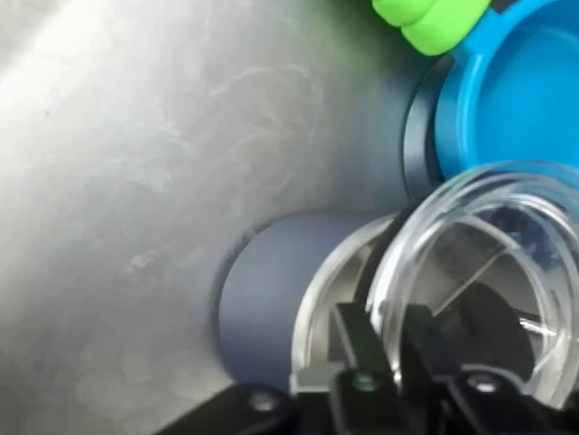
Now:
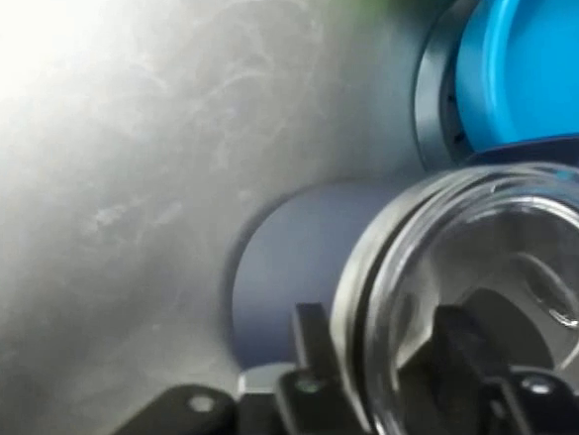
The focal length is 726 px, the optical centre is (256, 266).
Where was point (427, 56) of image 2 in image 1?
[412, 111]
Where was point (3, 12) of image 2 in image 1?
[53, 93]
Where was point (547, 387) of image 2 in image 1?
on the gripper
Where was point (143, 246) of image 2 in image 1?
[172, 284]
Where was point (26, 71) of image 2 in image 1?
[72, 142]
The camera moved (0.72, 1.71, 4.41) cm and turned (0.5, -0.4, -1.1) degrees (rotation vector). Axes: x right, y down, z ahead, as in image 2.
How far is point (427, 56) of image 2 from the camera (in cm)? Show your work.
Match in image 1: (412, 111)
Lens distortion: small
Without the rotation = (412, 111) rotated by (-0.5, 0.4, 1.1) degrees = (420, 120)
Disparity in y = 120 - 56 = 64 px
Pixels from centre = 120 - 266 = -146 px
Depth = (focal length · move down - pixels from centre · move ahead) / disparity = (726 · 1.71 - (-146) · 4.41) / 64 = (1241.46 - (-643.86)) / 64 = 1885.32 / 64 = 29.5 cm
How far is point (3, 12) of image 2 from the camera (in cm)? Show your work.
Match in image 1: (53, 93)
Lens distortion: small
Without the rotation = (53, 93) rotated by (-0.5, 0.4, 1.1) degrees = (62, 96)
Disparity in y = 96 - 12 = 84 px
Pixels from centre = 96 - 266 = -170 px
Depth = (focal length · move down - pixels from centre · move ahead) / disparity = (726 · 1.71 - (-170) · 4.41) / 84 = (1241.46 - (-749.7)) / 84 = 1991.16 / 84 = 23.7 cm
